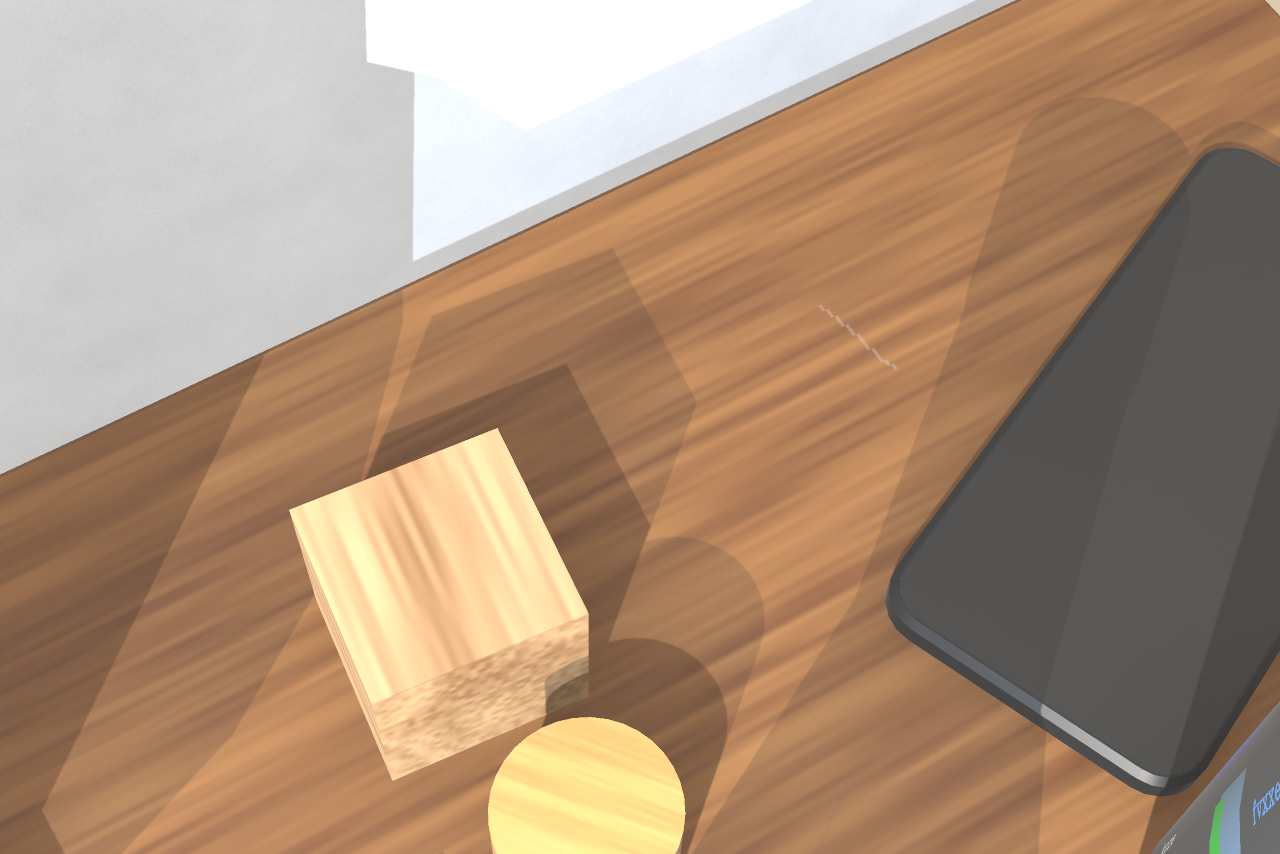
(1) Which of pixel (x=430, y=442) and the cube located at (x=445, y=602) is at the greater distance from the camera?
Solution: Pixel (x=430, y=442)
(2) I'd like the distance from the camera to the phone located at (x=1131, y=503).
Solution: 15.4 in
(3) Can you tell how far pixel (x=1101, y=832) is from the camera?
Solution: 14.4 in
